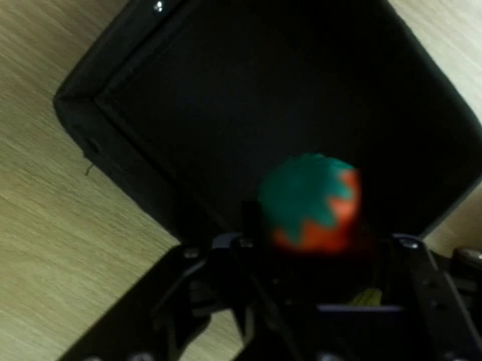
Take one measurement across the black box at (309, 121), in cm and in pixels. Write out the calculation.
Physical size ~ 17.8 cm
Opposite edges: (61, 121), (477, 121)
Size in pixels = 477 - 61 = 416 px
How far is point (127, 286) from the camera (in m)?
0.25
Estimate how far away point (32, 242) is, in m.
0.24
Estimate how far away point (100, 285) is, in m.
0.25
